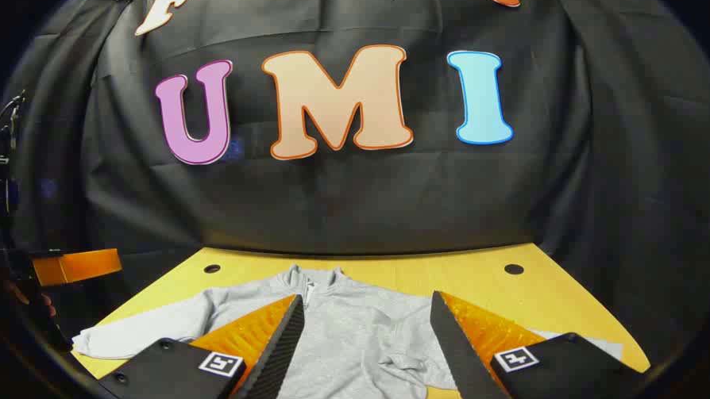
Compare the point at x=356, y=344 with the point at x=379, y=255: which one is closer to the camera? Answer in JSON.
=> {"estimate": "point at x=356, y=344"}
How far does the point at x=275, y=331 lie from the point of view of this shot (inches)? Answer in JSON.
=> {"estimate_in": 4}
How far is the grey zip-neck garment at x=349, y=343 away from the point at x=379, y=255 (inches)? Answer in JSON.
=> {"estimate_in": 17}
